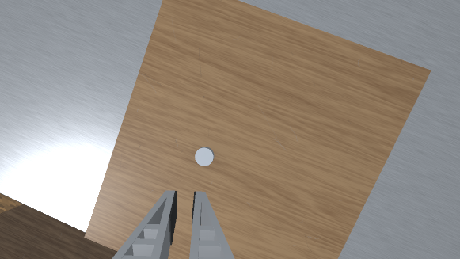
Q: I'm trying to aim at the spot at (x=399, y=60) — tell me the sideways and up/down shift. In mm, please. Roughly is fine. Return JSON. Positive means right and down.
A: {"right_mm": 264, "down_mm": -35}
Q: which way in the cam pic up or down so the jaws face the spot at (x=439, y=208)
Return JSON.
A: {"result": "down"}
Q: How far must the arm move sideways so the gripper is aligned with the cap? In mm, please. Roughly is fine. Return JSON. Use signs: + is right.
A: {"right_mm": 4}
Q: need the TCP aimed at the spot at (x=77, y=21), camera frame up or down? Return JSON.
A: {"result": "up"}
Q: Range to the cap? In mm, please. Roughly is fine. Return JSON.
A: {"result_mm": 411}
